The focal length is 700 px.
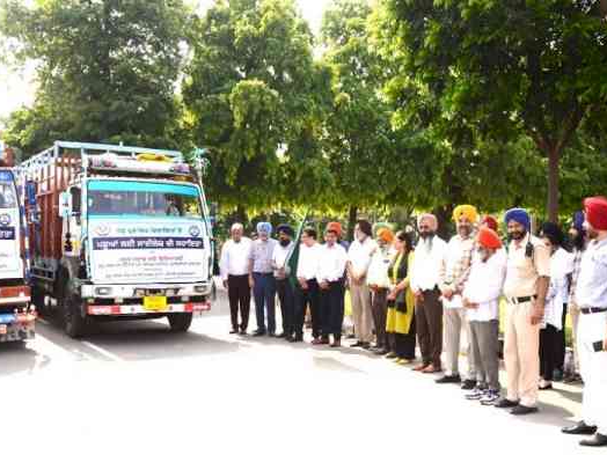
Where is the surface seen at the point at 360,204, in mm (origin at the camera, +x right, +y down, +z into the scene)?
(2103, -852, 26000)

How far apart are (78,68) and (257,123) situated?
20.8 feet

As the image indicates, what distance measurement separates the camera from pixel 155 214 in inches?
455

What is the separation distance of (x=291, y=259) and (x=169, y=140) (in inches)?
479

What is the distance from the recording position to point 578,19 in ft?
29.3

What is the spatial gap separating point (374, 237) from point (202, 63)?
537 inches

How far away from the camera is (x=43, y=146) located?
912 inches

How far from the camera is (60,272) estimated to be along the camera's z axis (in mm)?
12170

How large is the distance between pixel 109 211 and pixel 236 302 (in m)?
2.96

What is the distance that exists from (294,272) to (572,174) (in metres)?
16.1

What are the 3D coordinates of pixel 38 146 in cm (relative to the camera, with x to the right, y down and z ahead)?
(-891, -273, 2334)

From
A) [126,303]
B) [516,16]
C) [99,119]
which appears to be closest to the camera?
[516,16]

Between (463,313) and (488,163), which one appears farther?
(488,163)

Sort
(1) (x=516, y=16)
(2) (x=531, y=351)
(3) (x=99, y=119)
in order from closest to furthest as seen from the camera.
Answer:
1. (2) (x=531, y=351)
2. (1) (x=516, y=16)
3. (3) (x=99, y=119)

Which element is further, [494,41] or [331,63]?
[331,63]

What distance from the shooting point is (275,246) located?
483 inches

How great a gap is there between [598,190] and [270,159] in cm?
1206

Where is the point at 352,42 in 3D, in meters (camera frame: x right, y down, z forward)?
(1.77, -6.68, 25.47)

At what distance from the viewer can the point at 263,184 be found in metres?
23.7

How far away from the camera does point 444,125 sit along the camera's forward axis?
1117 cm

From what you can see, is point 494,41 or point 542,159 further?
point 542,159

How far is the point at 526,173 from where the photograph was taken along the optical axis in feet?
81.6

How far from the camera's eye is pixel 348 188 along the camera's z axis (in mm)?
24742
